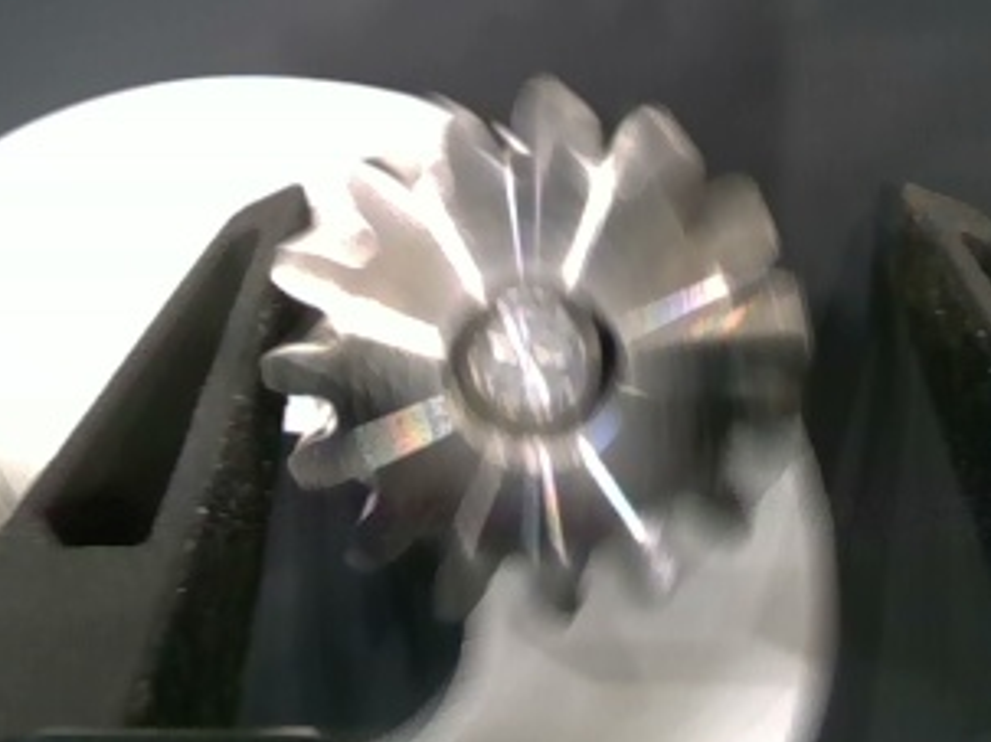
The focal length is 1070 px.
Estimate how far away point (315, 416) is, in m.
0.10
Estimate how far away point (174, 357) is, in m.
0.10
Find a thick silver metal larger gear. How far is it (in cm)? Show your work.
Location: (560, 335)
Edge pixels: (357, 553), (692, 151)
Size in pixels = √((692 - 357)² + (553 - 151)²) = 523 px
Real size ≈ 5.1 cm
Distance from the camera = focal length × real size / size in pixels = 1070 × 5.1 / 523 = 10.4 cm
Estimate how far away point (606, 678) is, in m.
0.13
